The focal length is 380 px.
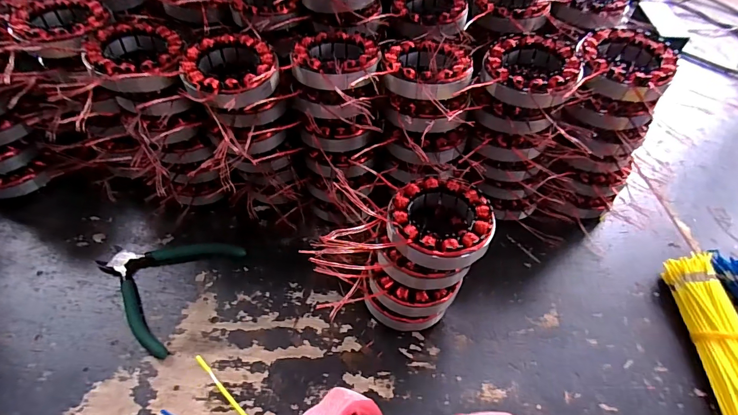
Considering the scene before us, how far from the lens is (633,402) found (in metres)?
0.340

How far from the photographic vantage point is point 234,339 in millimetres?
369

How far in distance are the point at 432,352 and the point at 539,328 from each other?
114 millimetres

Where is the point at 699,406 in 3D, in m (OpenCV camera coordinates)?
(0.292, 0.176, 0.338)

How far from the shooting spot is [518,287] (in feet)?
1.365

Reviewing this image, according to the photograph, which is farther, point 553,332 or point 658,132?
point 658,132

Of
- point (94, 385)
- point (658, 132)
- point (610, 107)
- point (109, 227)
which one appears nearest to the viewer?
point (94, 385)

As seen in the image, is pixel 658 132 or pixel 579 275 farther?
pixel 658 132

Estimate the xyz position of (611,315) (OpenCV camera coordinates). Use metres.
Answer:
(0.248, 0.111, 0.392)

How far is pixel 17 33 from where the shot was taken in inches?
13.77

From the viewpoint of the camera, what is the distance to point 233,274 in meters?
0.418

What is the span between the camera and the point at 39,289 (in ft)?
1.297

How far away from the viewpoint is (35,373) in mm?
340

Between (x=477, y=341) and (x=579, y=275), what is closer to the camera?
(x=477, y=341)

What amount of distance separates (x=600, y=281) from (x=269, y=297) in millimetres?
361

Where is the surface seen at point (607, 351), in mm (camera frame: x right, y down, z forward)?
(229, 139, 368)

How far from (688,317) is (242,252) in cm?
46.6

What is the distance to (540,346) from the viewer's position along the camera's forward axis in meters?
0.372

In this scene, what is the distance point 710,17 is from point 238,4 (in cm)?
101.1

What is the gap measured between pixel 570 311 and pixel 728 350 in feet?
0.418

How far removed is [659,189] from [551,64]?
0.899ft

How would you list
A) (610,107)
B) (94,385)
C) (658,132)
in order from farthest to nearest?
1. (658,132)
2. (610,107)
3. (94,385)

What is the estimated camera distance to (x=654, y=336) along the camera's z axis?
379mm
